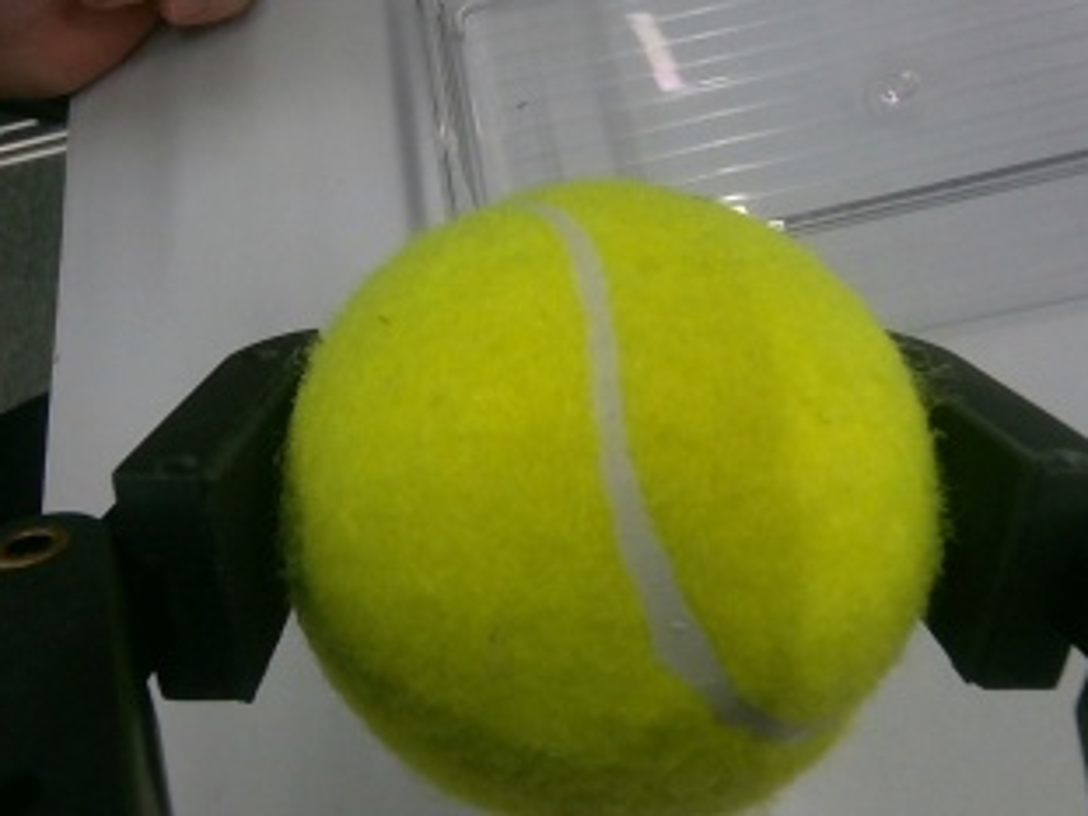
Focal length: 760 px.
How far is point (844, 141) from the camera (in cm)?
22.6
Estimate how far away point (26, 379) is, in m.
1.011
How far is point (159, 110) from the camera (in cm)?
26.4
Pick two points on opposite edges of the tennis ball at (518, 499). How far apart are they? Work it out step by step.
True span ≈ 6.4 cm
Edge pixels: (285, 499), (935, 499)
Span in the image = 935 − 285 = 650 px
